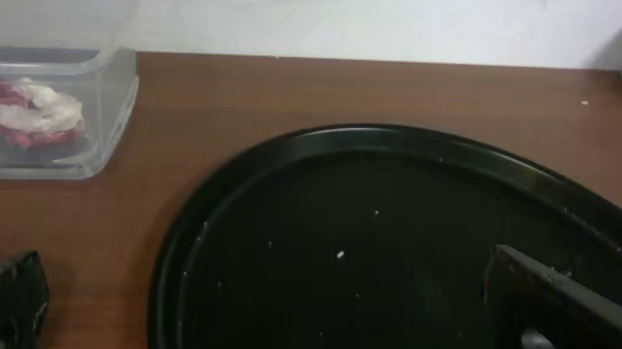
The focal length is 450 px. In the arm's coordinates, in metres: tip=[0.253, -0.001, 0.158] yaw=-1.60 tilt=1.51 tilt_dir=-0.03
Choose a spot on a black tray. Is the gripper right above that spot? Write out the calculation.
Black tray: at (333, 237)
Going straight down, the gripper lands: below the image
Offset right in the image ≈ 0.059 m
Offset up in the image ≈ 0.181 m
Image right, in the arm's axes = (cos(yaw), sin(yaw)) = (cos(-1.60), sin(-1.60)) = (-0.029, -1.000)
Image up, in the arm's axes = (-sin(yaw), cos(yaw)) = (1.000, -0.029)
Move = offset right · image right + offset up · image up = 0.059 · (-0.029, -1.000) + 0.181 · (1.000, -0.029) = (0.179, -0.064) m
Target = tip + move = (0.253, -0.001) + (0.179, -0.064) = (0.432, -0.065) m
Length of the move = √(0.179² + (-0.064)²) = 0.190 m
Lined up (within 0.02 m)? 0.190 ≥ 0.02, so no
